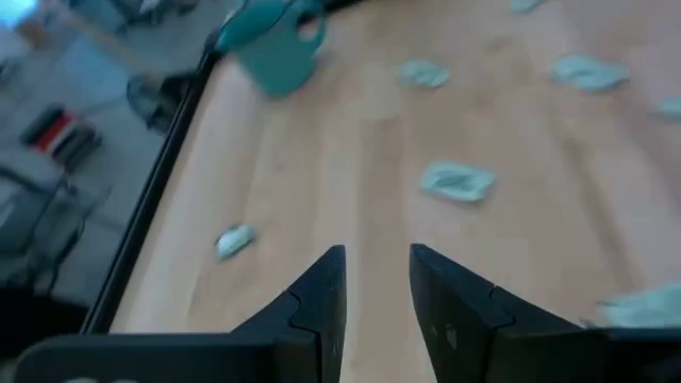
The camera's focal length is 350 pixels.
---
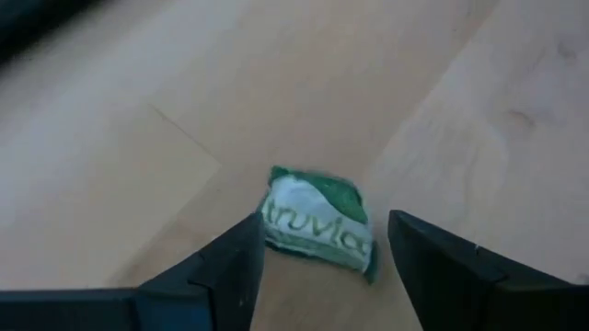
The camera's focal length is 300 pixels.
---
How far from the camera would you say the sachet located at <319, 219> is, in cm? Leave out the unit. 9.9
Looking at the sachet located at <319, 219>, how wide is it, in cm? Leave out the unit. 4.0
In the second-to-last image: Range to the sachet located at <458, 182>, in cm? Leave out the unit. 31.1
